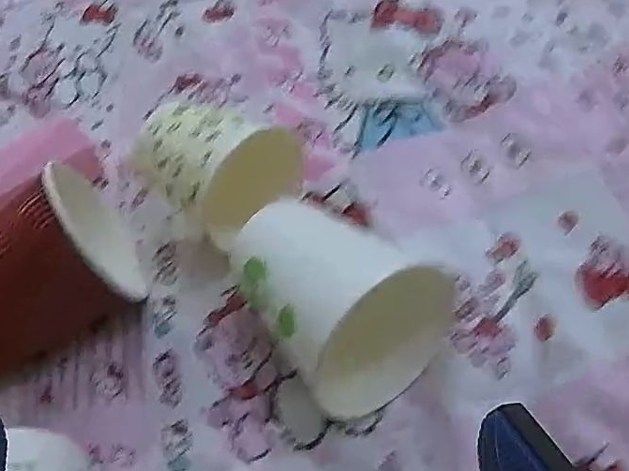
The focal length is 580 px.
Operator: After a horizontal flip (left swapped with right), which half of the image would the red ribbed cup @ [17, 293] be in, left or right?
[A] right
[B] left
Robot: A
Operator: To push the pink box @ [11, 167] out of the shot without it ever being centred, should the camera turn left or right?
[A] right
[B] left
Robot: A
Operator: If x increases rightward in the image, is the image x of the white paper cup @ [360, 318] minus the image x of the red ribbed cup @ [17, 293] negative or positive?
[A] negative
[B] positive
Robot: B
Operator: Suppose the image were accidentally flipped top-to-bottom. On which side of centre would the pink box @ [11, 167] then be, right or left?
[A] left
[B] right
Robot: A
